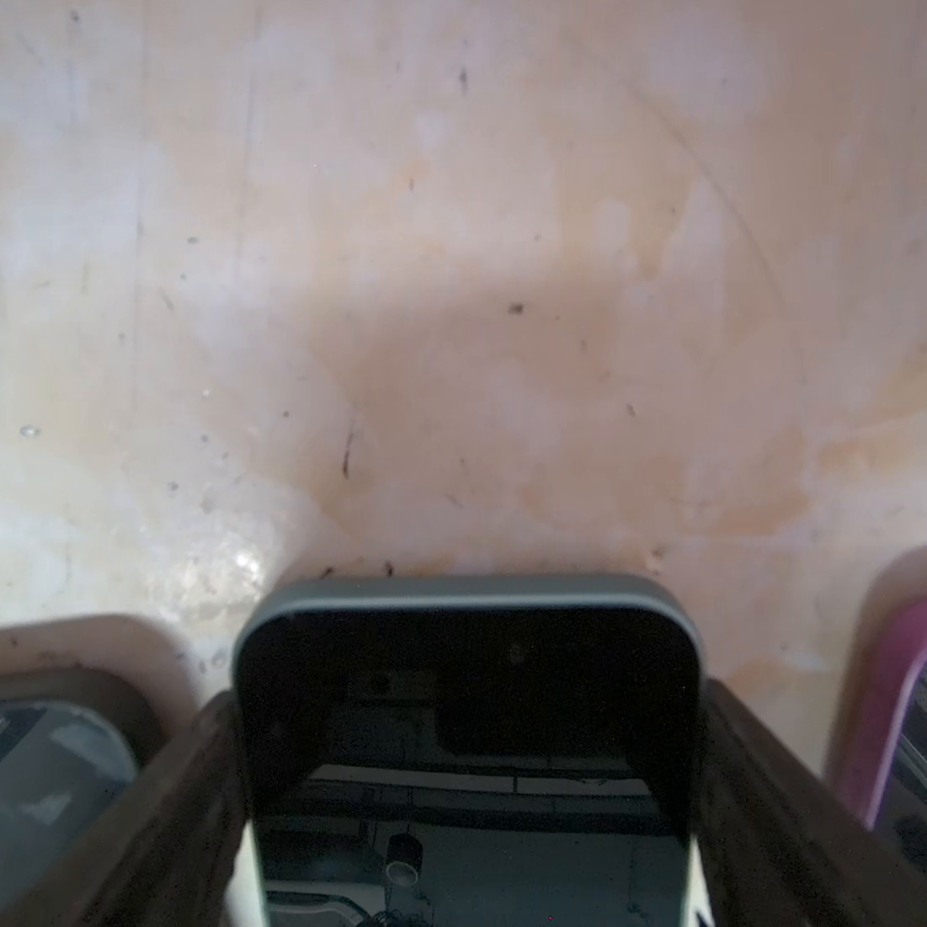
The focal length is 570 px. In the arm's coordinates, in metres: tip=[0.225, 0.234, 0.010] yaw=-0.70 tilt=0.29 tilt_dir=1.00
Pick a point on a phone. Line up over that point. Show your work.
Phone: pixel (466, 718)
Going straight down, the gripper lands at: (462, 731)
Gap right in the picture: about 0.001 m
Gap up in the picture: about 0.007 m
Picture right, in the arm's axes = (cos(yaw), sin(yaw)) = (cos(-0.70), sin(-0.70)) = (0.765, -0.644)
Picture up, in the arm's axes = (-sin(yaw), cos(yaw)) = (0.644, 0.765)
Move = gap right * picture right + gap up * picture up = 0.001 * (0.765, -0.644) + 0.007 * (0.644, 0.765) = (0.005, 0.005) m
New position = tip + move = (0.225, 0.234) + (0.005, 0.005) = (0.230, 0.239) m
Length of the move = sqrt(0.005^2 + 0.005^2) = 0.007 m
Lined up already (within 0.02 m)? 0.007 < 0.02, so yes
